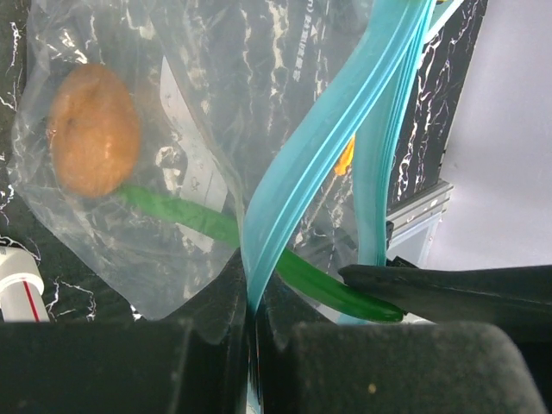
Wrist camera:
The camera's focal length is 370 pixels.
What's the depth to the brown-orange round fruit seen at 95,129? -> 27.8 cm
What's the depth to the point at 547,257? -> 69.4 cm
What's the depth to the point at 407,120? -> 57.9 cm
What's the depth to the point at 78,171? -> 28.7 cm
